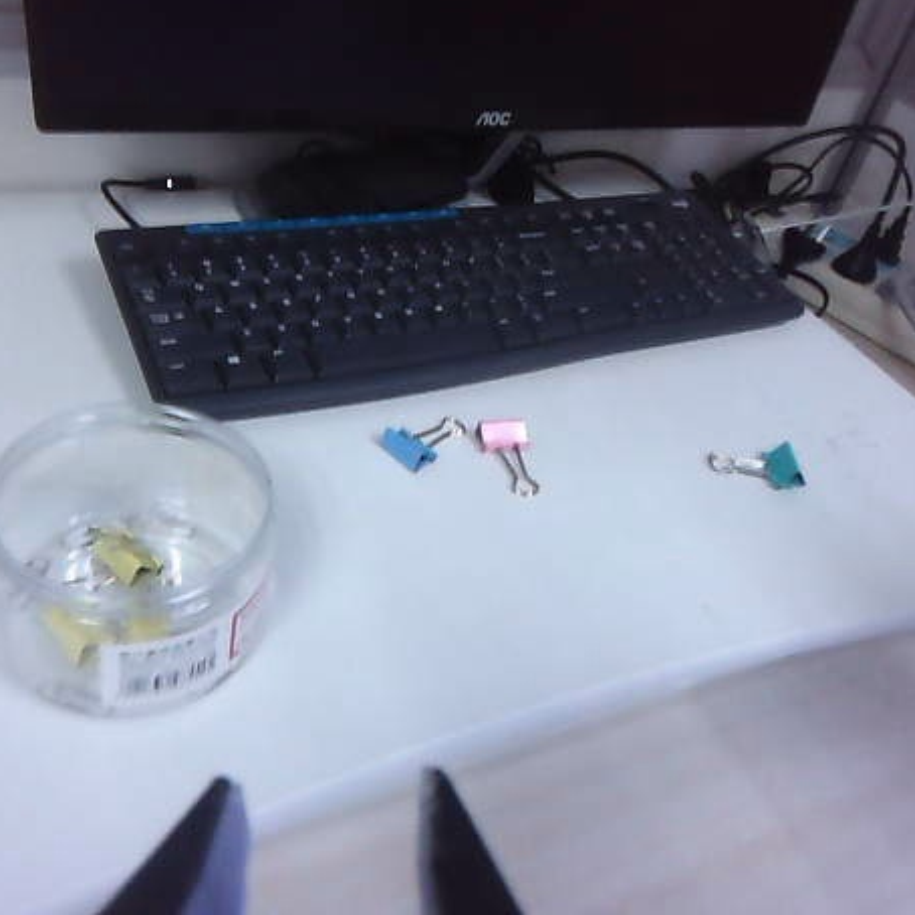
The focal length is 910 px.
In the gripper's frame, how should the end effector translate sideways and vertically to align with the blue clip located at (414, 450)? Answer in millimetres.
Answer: right by 1 mm / down by 152 mm
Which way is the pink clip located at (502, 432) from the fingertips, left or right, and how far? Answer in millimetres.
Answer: right by 47 mm
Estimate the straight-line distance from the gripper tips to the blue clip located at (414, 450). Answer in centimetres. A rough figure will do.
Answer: 37 cm
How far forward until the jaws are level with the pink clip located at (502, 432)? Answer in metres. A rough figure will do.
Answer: 0.36 m
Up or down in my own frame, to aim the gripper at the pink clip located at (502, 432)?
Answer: down
